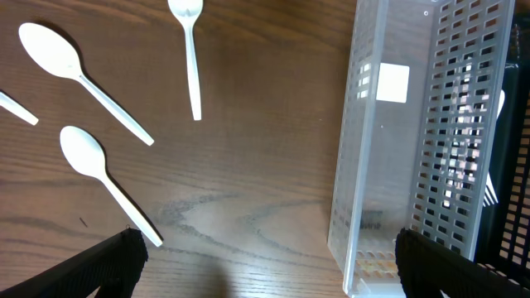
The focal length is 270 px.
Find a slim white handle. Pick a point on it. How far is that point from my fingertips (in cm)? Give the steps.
Where the fingertips would meet: pixel (264, 244), depth ≈ 9.5 cm
Slim white handle: pixel (111, 106), depth ≈ 29.7 cm
Ahead = object depth − fingertip depth = 29.7 − 9.5 = 20.2 cm
Right of the fingertips ≈ -17.2 cm
Down from the fingertips ≈ -8.2 cm
Distance = √(ahead² + right² + down²) = √(20.2² + (-17.2)² + (-8.2)²) = 27.8 cm
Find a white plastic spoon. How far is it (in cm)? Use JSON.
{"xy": [185, 15], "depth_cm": 29.6}
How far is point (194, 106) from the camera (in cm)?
30.8
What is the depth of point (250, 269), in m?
0.331
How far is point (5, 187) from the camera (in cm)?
29.1
